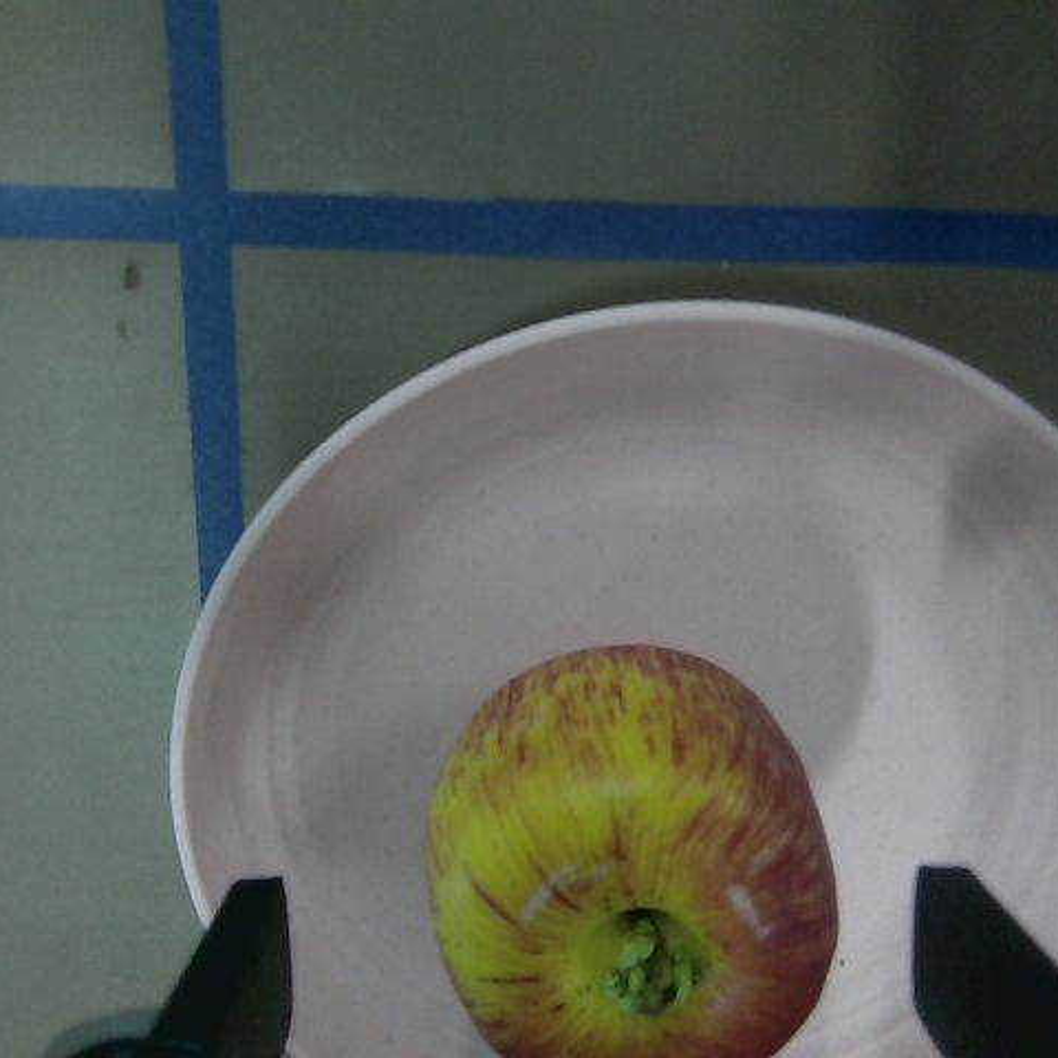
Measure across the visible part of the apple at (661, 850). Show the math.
Actual size ≈ 6.3 cm
Endpoints: (428, 850), (827, 850)
Size in the image = 827 − 428 = 399 px
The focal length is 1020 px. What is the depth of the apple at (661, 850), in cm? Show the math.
Depth = focal length × actual size / size in the image = 1020 × 6.3 / 399 = 16.1 cm
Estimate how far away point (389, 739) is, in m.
0.219
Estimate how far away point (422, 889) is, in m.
0.230
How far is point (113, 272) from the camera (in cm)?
19.6
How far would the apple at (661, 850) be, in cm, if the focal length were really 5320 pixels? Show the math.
Depth = focal length × actual size / size in the image = 5320 × 6.3 / 399 = 84.0 cm
